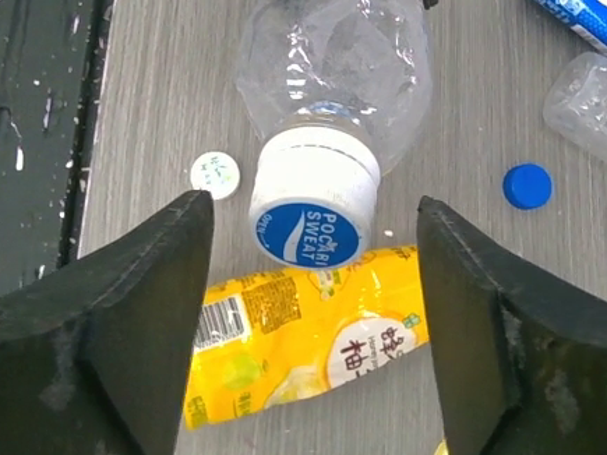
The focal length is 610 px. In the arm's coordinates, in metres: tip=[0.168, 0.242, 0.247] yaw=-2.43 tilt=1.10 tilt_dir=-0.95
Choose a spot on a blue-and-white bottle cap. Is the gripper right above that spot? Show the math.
Blue-and-white bottle cap: pixel (317, 180)
Where the gripper would land: (310, 209)
Gap right in the image: about -0.001 m
Gap up in the image: about 0.005 m
Image right, in the arm's axes = (cos(yaw), sin(yaw)) = (cos(-2.43), sin(-2.43)) = (-0.757, -0.653)
Image up, in the arm's axes = (-sin(yaw), cos(yaw)) = (0.653, -0.757)
Move = gap right * image right + gap up * image up = -0.001 * (-0.757, -0.653) + 0.005 * (0.653, -0.757) = (0.004, -0.003) m
Target = tip + move = (0.168, 0.242) + (0.004, -0.003) = (0.172, 0.239) m
Distance to move = sqrt(0.004^2 + (-0.003)^2) = 0.005 m
Lined up (within 0.02 m)? 0.005 < 0.02, so yes
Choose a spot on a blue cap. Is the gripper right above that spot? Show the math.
Blue cap: pixel (526, 180)
Where the gripper would land: (310, 209)
Gap right in the image: about 0.177 m
Gap up in the image: about 0.044 m
Image right, in the arm's axes = (cos(yaw), sin(yaw)) = (cos(-2.43), sin(-2.43)) = (-0.757, -0.653)
Image up, in the arm's axes = (-sin(yaw), cos(yaw)) = (0.653, -0.757)
Move = gap right * image right + gap up * image up = 0.177 * (-0.757, -0.653) + 0.044 * (0.653, -0.757) = (-0.105, -0.149) m
Target = tip + move = (0.168, 0.242) + (-0.105, -0.149) = (0.063, 0.093) m
Distance to move = sqrt((-0.105)^2 + (-0.149)^2) = 0.182 m
Lined up (within 0.02 m)? 0.182 >= 0.02, so no
